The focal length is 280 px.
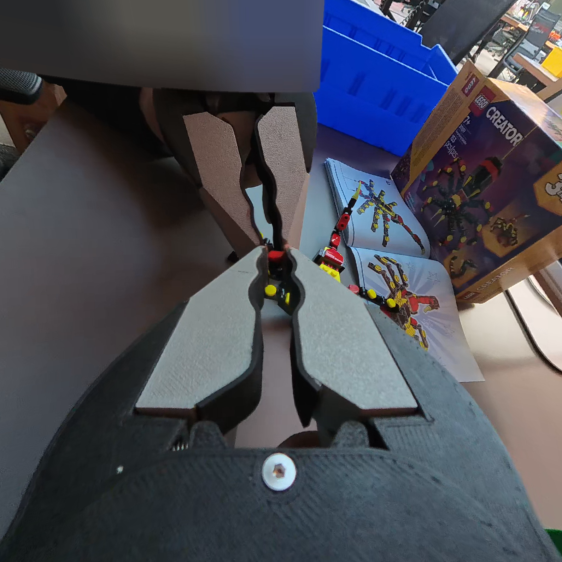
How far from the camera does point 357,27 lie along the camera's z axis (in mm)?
460

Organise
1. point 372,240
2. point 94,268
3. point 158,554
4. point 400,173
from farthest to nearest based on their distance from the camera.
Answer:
point 400,173, point 372,240, point 94,268, point 158,554

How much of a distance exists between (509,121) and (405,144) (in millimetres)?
190

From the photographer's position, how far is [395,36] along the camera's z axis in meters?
0.467

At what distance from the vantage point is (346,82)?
0.356 m

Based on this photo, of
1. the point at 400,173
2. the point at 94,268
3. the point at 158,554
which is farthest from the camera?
the point at 400,173

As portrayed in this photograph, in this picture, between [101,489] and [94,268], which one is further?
[94,268]

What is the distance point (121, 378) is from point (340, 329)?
0.060m

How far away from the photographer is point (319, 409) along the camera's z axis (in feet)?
0.234

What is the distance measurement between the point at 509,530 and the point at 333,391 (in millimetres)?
35

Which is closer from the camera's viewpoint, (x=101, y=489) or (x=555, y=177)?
(x=101, y=489)

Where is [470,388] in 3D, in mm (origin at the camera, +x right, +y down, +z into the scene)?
(158, 90, 240)

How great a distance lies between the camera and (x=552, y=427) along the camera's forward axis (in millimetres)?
246

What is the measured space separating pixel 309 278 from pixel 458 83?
12.59 inches

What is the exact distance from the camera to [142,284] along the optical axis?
19.4 centimetres

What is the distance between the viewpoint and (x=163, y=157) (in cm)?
26.7

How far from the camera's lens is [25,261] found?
0.581ft

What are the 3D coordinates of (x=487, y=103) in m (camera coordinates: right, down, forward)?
(0.186, -0.159, 0.256)

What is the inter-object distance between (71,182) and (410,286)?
11.93 inches

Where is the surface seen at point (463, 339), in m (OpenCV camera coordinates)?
(0.169, 0.054, 0.267)

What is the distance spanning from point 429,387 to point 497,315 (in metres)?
0.304

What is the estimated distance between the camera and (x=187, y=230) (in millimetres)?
232

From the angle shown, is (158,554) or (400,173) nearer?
(158,554)
